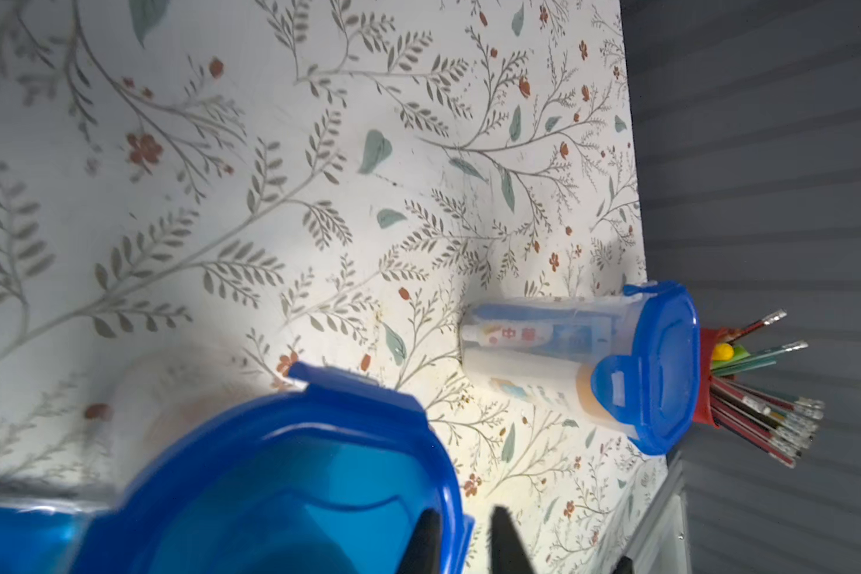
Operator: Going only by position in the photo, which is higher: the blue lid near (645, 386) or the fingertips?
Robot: the blue lid near (645, 386)
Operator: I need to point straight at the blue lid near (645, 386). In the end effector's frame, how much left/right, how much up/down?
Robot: right by 9.3 centimeters, down by 3.4 centimeters
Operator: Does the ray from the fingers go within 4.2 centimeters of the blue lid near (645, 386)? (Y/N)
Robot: N
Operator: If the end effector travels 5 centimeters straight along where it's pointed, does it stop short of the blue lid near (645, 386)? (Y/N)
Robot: Y
